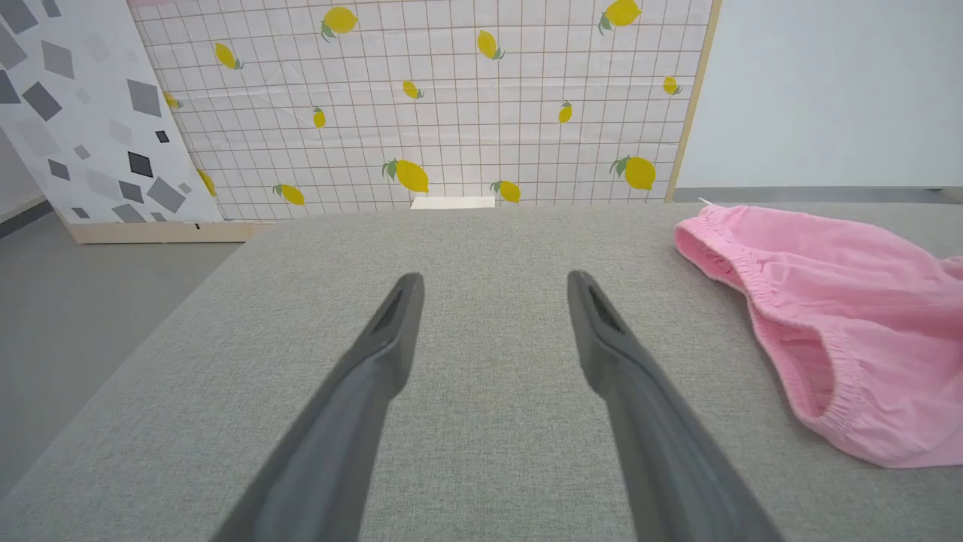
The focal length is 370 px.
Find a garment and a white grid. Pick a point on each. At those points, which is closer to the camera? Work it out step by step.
Garment: pixel (854, 296), depth: about 25.0 cm
White grid: pixel (483, 134), depth: about 90.1 cm
Depths: 25.0 < 90.1
Answer: garment
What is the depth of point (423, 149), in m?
0.93
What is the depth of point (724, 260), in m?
0.30
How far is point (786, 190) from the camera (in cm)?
114.0
